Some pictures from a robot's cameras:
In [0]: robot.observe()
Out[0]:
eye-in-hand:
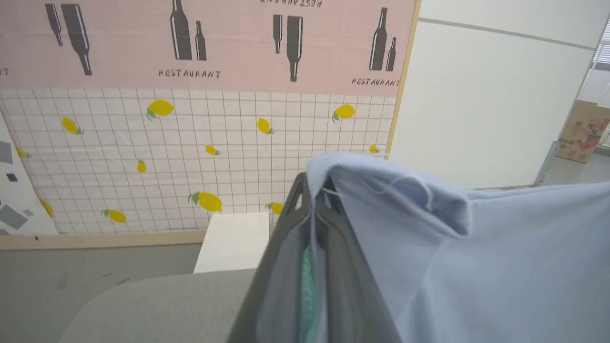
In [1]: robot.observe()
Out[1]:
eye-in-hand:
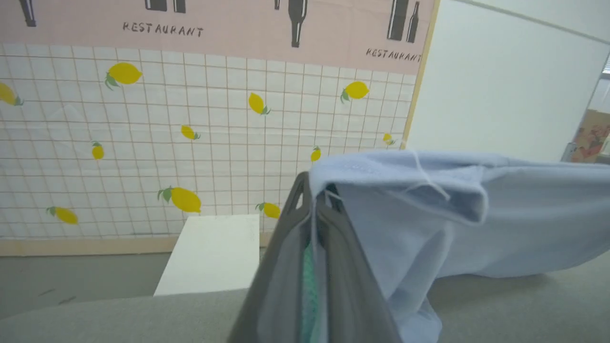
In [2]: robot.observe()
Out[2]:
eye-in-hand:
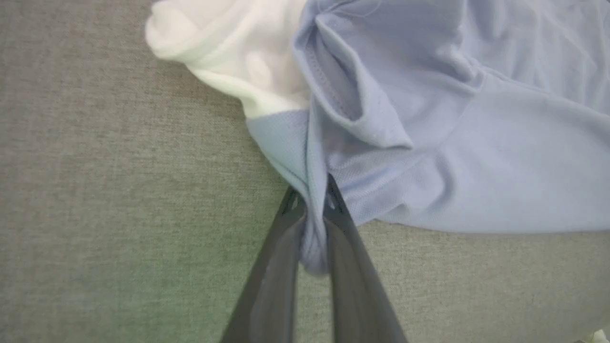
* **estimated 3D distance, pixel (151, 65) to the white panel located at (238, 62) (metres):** 0.044
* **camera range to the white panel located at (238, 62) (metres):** 0.102
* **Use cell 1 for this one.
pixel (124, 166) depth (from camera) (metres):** 0.630
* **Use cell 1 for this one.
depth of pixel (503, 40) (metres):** 0.892
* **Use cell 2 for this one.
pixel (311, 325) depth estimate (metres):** 0.108
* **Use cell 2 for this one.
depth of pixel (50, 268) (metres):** 0.086
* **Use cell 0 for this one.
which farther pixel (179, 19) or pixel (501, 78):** pixel (501, 78)
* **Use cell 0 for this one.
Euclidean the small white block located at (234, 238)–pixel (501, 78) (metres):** 1.376
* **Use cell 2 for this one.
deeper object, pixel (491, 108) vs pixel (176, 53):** pixel (491, 108)
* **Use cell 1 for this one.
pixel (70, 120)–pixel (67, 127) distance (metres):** 0.021
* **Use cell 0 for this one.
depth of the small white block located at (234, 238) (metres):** 0.816
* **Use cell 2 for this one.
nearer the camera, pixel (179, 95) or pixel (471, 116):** pixel (179, 95)
